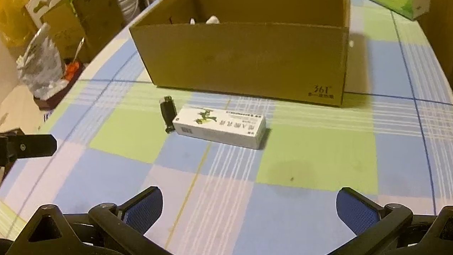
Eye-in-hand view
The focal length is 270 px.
### Depth to the white medicine box located at <220, 127>, please. Give it in cm. Number only.
35.0

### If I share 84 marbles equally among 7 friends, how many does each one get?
Each friend gets 12 marbles.

### Using depth, how far is the white medicine box located at <220, 127> from the object located at <168, 116>, in cm? Number only.
10.8

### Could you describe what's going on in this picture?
A table with a blue, green and white checked cloth holds an open brown cardboard box, with a small white printed box and a small black object in front of it. Dark gripper fingers with bluish pads reach in from the bottom of the view, and some clutter is visible in the upper left.

### Is the width of the white medicine box located at <220, 127> above 7 centimetres? Write 1 for yes and 0 for no.
0

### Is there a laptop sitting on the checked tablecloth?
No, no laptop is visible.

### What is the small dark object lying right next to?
A small white box

